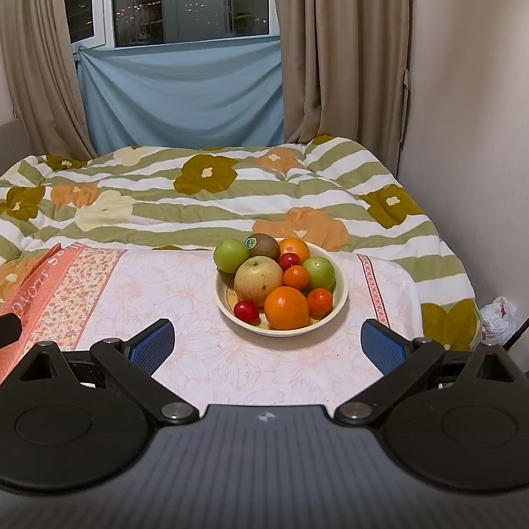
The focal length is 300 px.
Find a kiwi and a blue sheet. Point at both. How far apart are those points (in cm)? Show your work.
Kiwi: at (264, 245), depth ≈ 46.3 cm
Blue sheet: at (212, 92), depth ≈ 145.1 cm
Gap in the image plane ≈ 88.8 cm
Depth gap = 145.1 - 46.3 = 98.8 cm
Straight-line distance = √(gap in the image plane² + depth gap²) = √(88.8² + 98.8²) = 132.8 cm
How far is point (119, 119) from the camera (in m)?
1.484
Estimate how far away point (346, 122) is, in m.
1.323
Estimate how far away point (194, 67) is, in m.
1.358
